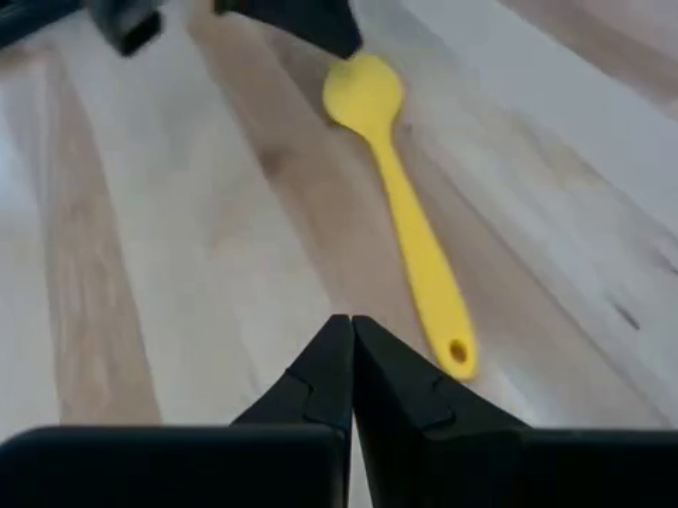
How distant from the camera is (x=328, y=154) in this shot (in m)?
0.248

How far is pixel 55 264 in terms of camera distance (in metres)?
0.246

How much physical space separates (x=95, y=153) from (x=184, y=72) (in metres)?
0.083

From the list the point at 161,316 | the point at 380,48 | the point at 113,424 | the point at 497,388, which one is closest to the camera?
the point at 497,388

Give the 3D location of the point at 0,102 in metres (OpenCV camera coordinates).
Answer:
(-0.268, -0.120, 0.346)

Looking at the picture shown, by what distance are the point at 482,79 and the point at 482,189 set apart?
75mm

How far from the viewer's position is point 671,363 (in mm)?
166

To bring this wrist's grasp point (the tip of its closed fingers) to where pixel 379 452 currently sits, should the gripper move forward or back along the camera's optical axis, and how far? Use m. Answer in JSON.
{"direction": "back", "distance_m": 0.031}

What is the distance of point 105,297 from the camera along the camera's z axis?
22.8cm

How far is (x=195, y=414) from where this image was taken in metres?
0.187

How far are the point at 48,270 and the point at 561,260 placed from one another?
0.842 feet

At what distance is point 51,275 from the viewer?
242 millimetres

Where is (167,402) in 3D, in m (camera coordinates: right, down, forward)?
(-0.074, 0.064, 0.192)

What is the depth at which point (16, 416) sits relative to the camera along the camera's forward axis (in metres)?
0.202

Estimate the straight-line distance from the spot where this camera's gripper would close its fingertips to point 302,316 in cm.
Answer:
9.5

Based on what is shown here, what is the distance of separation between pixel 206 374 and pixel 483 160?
0.162 meters

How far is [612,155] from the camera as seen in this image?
0.214 m

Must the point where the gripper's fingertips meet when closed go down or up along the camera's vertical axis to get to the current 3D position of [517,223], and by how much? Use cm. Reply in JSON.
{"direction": "up", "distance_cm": 3.2}

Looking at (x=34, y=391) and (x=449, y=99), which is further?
(x=449, y=99)

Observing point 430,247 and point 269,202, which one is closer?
point 430,247

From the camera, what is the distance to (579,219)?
20.1 cm

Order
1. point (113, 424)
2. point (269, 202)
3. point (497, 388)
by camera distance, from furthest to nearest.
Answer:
point (269, 202) > point (113, 424) > point (497, 388)

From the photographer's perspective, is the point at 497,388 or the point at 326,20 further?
the point at 326,20

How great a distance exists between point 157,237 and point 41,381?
0.290 feet

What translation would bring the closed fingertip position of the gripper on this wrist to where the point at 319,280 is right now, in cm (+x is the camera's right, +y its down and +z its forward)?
(-1.2, -0.7, 10.0)

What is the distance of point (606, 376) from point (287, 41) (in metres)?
0.267

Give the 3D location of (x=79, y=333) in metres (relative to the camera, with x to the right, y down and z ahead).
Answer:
(-0.128, 0.039, 0.219)
